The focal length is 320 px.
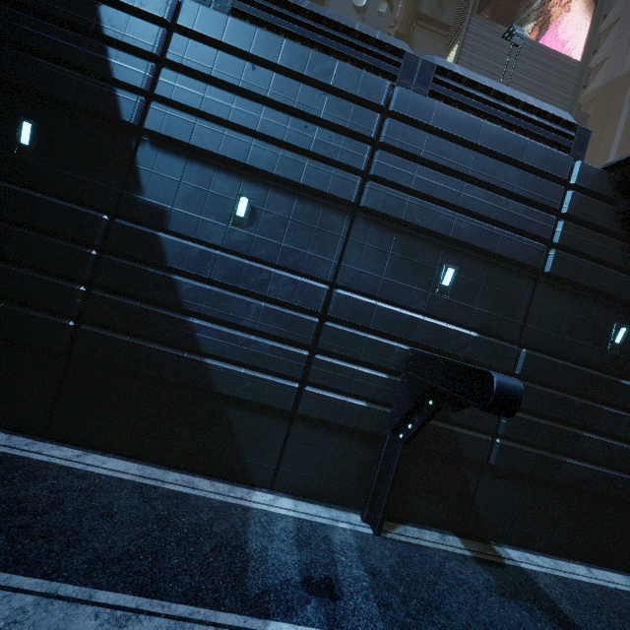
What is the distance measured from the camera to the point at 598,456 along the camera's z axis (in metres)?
9.79

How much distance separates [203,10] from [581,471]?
55.6 feet

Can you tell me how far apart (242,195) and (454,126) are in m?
6.35

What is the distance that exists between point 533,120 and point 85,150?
12997 mm

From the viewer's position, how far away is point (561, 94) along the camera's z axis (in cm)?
2166

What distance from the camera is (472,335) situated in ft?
30.2

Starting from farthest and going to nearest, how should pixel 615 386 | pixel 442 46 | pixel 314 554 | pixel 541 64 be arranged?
pixel 442 46 > pixel 541 64 > pixel 615 386 > pixel 314 554

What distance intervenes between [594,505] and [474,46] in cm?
2621

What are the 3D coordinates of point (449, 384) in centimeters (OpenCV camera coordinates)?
(284, 147, 666)

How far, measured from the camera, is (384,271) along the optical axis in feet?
29.8

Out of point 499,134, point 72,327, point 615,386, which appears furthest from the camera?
point 615,386

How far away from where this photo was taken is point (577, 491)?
32.7 feet

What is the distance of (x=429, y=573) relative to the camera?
24.3ft

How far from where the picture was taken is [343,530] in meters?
8.04

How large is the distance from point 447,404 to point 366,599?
4.13m

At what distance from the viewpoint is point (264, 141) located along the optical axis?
28.2 ft

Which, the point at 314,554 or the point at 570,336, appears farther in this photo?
the point at 570,336

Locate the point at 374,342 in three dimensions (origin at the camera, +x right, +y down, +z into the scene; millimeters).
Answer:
(1673, 761, 8852)

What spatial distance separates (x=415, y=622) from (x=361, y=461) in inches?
140

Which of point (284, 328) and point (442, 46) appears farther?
point (442, 46)

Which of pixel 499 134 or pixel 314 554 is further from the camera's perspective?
pixel 499 134

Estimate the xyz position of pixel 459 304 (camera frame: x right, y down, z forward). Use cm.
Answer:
(429, -31, 937)

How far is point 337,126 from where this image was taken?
8.66 metres
